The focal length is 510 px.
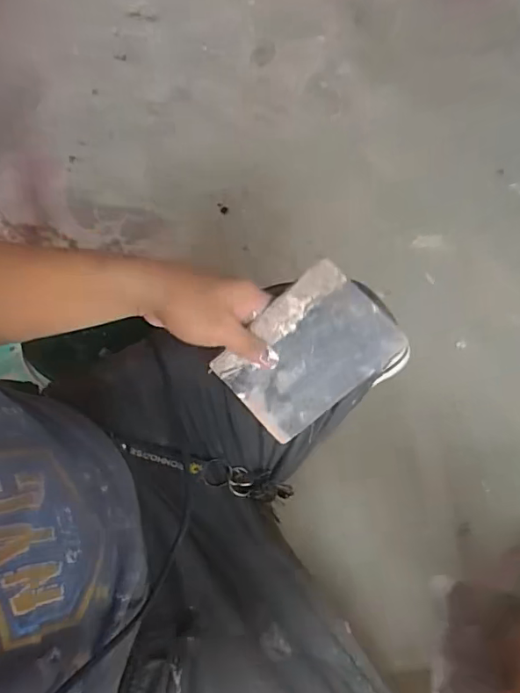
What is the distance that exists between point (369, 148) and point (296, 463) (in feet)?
2.054

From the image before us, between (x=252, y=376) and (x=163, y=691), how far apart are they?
0.290 m

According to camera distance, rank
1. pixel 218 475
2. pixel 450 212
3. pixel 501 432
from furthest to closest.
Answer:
pixel 450 212, pixel 501 432, pixel 218 475

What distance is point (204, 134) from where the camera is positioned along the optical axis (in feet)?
3.221

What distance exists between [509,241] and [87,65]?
88.5cm

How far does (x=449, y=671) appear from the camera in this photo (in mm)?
393

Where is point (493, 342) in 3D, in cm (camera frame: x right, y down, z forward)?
(36.8, -0.2, 79.8)

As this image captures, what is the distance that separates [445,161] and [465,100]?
0.099 m

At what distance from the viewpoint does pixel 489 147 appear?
89.1 centimetres

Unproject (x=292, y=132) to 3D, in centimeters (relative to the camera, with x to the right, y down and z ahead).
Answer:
(5.9, -35.6, 94.0)

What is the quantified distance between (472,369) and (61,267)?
63.5cm

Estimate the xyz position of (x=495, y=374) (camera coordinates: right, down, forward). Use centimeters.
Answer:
(37.0, 4.8, 78.7)

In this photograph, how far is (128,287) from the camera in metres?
0.380

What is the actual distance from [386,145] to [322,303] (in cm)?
62.4

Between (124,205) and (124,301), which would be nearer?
(124,301)

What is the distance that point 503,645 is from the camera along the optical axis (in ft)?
1.299

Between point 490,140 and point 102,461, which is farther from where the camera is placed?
point 490,140

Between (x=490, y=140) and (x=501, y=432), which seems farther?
(x=490, y=140)

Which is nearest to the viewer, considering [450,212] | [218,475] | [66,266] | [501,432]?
[66,266]

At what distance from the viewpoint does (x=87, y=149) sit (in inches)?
40.70

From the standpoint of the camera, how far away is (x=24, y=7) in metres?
1.236

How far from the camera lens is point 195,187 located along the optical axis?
93.0cm

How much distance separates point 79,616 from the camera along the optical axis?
1.037 feet
